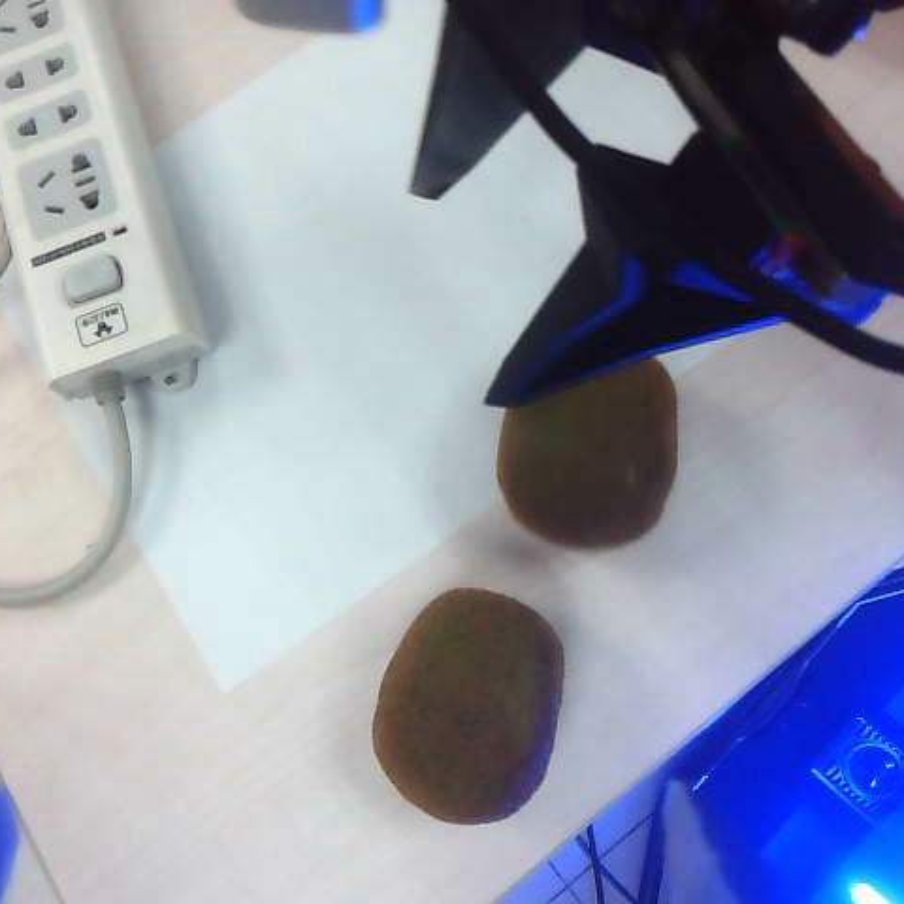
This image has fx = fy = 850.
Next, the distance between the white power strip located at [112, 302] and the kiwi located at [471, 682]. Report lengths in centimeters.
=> About 18.7 cm
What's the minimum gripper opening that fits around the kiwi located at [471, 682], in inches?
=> About 2.1 in
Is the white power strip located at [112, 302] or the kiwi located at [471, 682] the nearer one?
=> The kiwi
